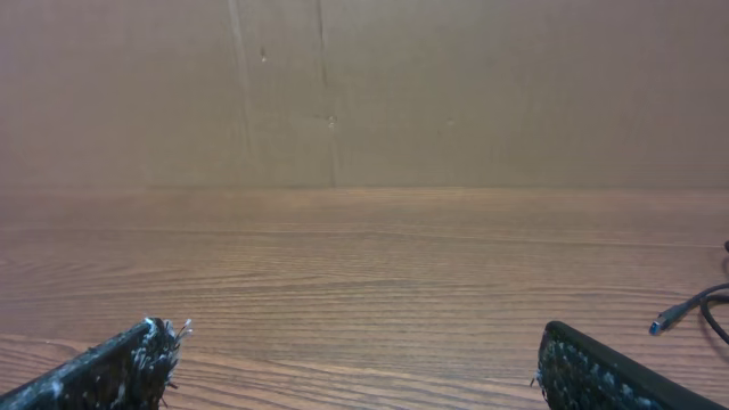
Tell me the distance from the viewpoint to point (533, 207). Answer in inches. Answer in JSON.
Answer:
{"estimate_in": 21}
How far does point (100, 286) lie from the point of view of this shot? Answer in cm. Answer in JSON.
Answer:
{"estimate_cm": 43}
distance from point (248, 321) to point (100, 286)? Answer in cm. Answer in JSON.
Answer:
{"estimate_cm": 21}
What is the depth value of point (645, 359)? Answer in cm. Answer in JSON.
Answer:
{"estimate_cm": 29}
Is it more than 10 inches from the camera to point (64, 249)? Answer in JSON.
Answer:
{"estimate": true}
